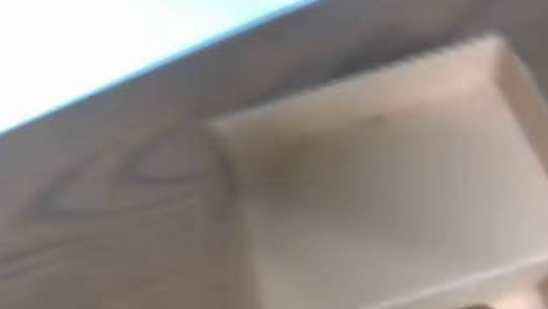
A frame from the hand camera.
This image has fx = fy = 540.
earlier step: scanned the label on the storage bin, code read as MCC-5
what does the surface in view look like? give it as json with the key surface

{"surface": "brown with a wood grain pattern"}

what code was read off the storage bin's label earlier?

the code read from the bin's label was MCC-5.

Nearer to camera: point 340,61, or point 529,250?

Point 529,250 is in front.

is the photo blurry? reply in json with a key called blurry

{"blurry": "yes"}

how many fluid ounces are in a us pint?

16 fluid ounces

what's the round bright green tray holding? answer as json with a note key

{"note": "the tray isn't round or bright green, it's beige with straight sides and corners, and it looks empty"}

